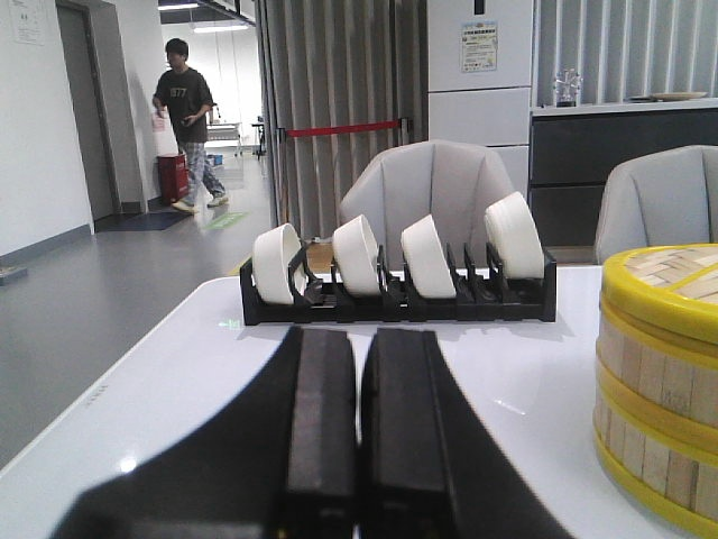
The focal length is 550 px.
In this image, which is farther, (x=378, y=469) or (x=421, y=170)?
(x=421, y=170)

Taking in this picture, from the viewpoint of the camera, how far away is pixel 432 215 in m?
1.603

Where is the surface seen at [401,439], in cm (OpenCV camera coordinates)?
(0.6, 2.8, 8.0)

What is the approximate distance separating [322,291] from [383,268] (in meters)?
0.095

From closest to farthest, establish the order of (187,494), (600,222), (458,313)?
(187,494)
(458,313)
(600,222)

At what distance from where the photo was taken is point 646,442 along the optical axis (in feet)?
1.220

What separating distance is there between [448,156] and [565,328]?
38.64 inches

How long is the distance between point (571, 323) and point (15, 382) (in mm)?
2294

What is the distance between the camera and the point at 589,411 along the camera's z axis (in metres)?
0.500

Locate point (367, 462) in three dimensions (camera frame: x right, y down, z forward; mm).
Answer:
(1, 31, 79)

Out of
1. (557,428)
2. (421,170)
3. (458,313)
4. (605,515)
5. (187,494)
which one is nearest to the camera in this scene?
(187,494)

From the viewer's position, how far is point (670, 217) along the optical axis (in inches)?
41.09

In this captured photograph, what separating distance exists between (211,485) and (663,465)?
0.385 m

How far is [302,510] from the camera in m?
0.072

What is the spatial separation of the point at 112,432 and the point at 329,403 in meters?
0.492

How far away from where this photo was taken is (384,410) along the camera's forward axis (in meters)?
0.087

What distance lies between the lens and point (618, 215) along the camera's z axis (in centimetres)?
101.9

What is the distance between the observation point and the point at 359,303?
28.80 inches

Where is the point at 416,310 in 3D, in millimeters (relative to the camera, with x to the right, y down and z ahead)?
(74, 85, 712)

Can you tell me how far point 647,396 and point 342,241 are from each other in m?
0.439

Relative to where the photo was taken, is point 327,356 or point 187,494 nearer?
point 187,494

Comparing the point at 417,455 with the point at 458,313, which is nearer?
the point at 417,455

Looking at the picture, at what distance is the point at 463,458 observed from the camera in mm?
78
